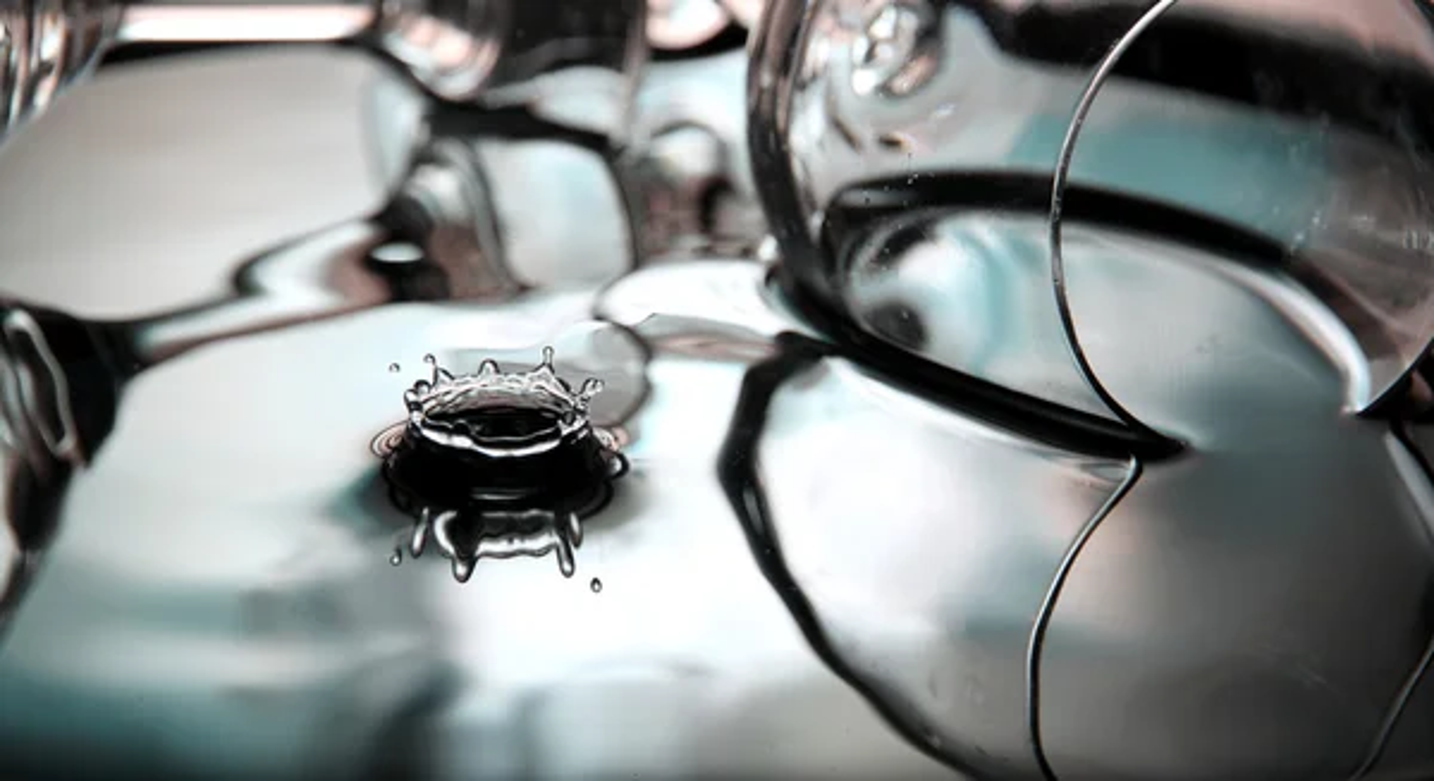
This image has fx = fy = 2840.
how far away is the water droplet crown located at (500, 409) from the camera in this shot 27.4 cm
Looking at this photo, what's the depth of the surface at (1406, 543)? 26.1 cm
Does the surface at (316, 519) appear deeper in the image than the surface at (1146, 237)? no
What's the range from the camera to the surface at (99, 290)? 31.2 cm
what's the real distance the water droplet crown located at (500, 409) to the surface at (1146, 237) 7.1 cm
